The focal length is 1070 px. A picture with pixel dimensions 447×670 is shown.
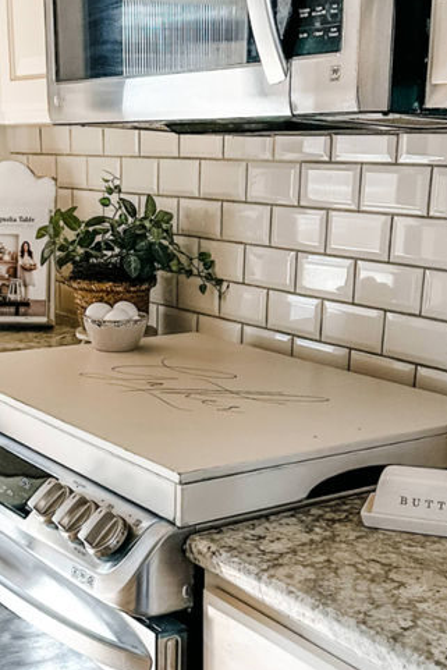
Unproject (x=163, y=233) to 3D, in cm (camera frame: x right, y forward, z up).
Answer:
(-12, 211, 19)

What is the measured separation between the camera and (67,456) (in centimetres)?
144

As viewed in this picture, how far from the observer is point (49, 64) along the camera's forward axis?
1865 millimetres

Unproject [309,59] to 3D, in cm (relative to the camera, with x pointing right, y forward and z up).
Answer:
(10, 131, 32)

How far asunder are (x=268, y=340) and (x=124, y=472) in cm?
78

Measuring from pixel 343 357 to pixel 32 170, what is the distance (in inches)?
50.1

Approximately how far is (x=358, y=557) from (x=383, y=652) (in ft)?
0.69

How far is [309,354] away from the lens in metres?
1.96

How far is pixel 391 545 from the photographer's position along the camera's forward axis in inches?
47.2

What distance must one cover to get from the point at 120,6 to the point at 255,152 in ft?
1.52

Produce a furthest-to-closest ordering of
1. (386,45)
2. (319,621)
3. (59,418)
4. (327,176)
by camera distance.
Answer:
1. (327,176)
2. (59,418)
3. (386,45)
4. (319,621)

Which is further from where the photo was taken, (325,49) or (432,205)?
(432,205)

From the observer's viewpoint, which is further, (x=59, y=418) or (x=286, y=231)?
(x=286, y=231)

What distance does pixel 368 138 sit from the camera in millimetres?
1796

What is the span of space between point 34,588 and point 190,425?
0.33m

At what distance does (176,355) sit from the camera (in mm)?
1936

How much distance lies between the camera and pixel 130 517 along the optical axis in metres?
1.28

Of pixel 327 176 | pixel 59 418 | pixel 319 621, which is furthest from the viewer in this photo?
pixel 327 176

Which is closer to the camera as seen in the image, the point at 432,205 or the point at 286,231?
the point at 432,205

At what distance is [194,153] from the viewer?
220 cm

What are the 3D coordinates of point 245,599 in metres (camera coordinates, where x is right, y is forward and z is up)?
(0.03, 1.20, -0.30)

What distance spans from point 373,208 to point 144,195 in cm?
72

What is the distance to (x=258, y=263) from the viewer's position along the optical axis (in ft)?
6.78
